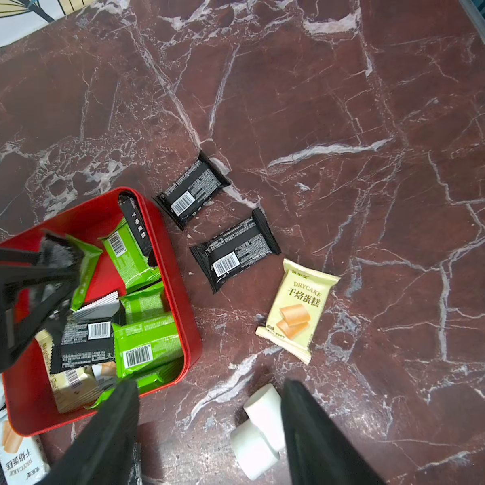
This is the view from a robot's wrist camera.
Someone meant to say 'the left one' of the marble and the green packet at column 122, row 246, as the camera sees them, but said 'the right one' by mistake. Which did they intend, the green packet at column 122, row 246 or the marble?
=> The green packet.
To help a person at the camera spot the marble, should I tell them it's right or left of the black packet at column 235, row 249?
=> Right.
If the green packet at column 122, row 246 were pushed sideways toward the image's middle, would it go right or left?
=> Right.
